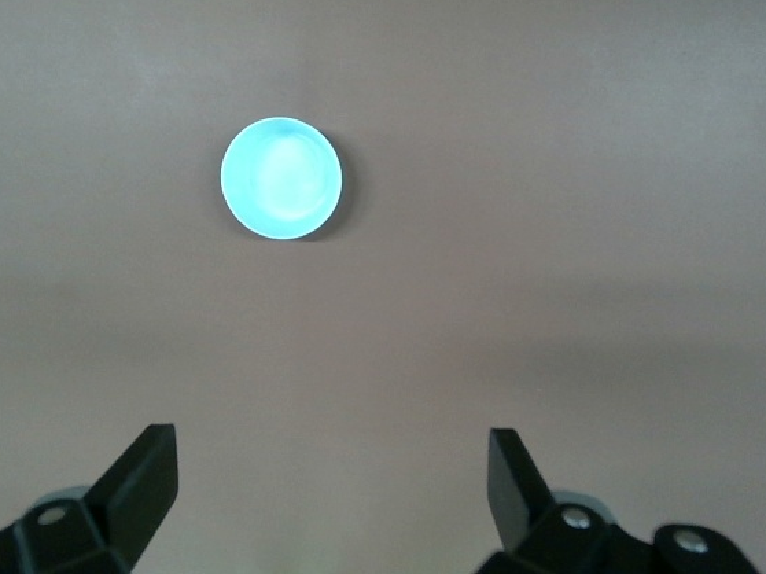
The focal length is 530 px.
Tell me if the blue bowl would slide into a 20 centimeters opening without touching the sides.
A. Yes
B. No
A

